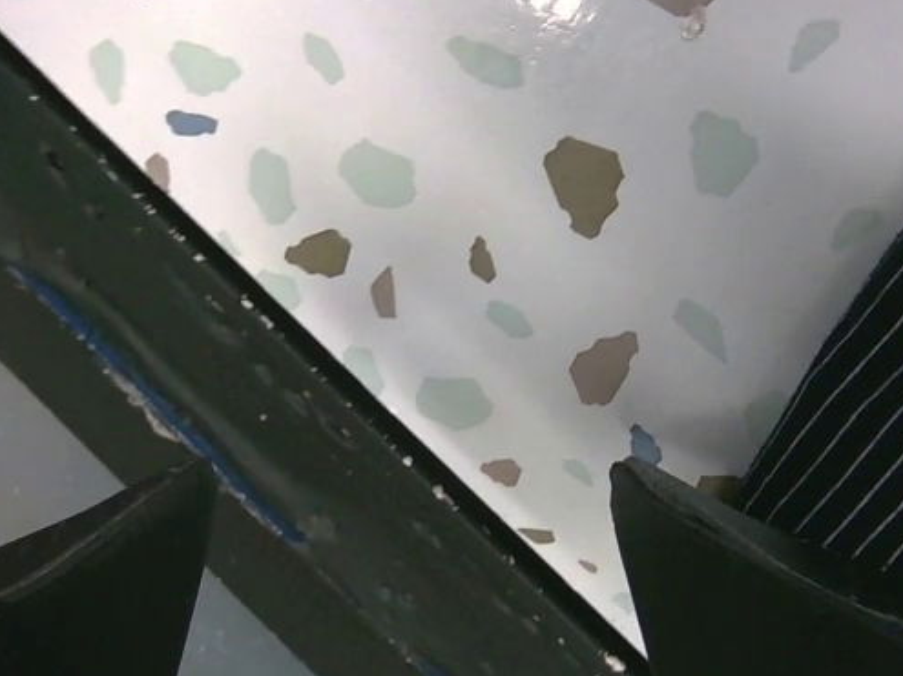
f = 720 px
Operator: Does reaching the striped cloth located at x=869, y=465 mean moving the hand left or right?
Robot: right
